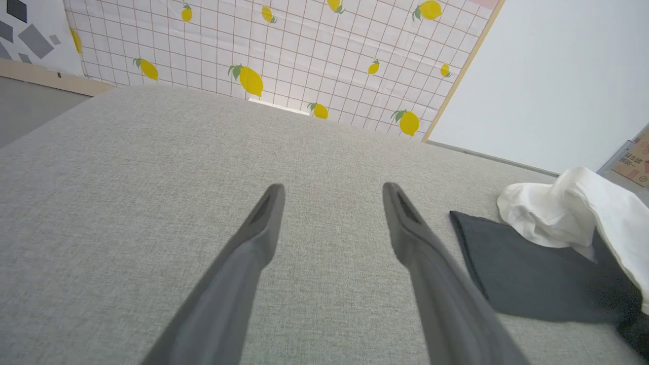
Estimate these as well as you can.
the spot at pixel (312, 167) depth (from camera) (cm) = 27
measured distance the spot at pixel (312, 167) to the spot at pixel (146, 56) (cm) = 86
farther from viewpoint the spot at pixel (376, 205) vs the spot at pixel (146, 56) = spot at pixel (146, 56)
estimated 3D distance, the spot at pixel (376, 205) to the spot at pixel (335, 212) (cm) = 5
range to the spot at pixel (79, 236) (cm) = 16
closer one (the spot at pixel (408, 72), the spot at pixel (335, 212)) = spot at pixel (335, 212)
